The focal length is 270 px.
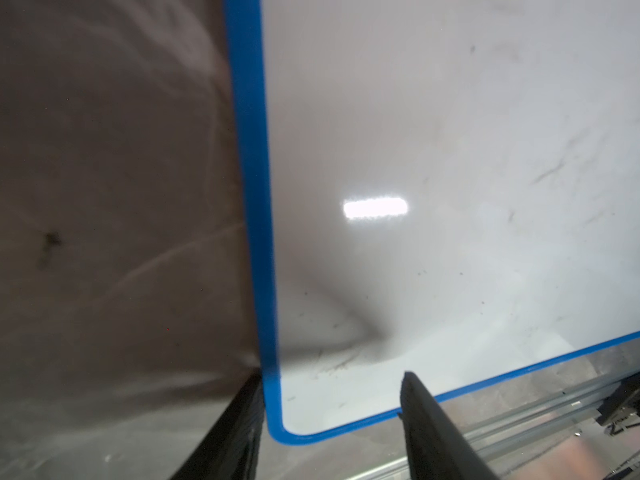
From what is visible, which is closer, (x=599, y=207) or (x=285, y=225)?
(x=285, y=225)

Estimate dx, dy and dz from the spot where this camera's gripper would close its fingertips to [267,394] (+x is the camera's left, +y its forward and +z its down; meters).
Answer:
(0.023, 0.000, 0.002)

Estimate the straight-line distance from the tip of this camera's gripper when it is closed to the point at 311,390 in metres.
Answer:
0.012

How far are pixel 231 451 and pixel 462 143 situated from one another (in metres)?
0.088

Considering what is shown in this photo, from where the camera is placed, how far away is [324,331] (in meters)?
0.088

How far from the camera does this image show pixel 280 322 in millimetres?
81

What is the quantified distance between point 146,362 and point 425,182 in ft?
0.285

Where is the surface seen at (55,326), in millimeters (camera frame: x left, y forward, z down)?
(60, 65, 18)

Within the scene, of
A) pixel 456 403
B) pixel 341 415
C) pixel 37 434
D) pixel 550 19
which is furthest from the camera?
pixel 456 403

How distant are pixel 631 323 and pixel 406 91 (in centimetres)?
21.7

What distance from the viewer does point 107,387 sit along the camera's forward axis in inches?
3.08

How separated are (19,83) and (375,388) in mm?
128

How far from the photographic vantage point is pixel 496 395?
15.7 cm

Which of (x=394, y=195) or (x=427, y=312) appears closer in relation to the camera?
(x=394, y=195)

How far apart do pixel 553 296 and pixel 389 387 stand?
79 millimetres

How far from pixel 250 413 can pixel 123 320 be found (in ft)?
0.138

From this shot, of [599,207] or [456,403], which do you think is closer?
[599,207]

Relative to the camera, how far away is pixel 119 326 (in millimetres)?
69

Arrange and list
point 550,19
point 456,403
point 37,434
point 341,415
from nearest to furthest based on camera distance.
point 550,19, point 37,434, point 341,415, point 456,403

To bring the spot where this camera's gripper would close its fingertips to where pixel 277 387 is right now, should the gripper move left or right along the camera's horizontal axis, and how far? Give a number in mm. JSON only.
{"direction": "left", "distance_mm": 20}

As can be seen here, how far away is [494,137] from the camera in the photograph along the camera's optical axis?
0.063 m

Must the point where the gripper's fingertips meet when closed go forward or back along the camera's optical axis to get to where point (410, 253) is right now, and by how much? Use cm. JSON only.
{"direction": "back", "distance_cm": 1.9}

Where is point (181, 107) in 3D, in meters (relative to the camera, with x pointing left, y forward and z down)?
(0.024, 0.049, -0.022)

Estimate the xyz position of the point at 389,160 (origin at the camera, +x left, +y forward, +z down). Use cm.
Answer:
(-1.6, 6.0, -1.7)

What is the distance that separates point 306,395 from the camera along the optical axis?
10.4 centimetres

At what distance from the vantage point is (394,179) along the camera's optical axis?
0.063 meters

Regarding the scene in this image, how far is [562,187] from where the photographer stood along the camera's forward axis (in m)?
0.076
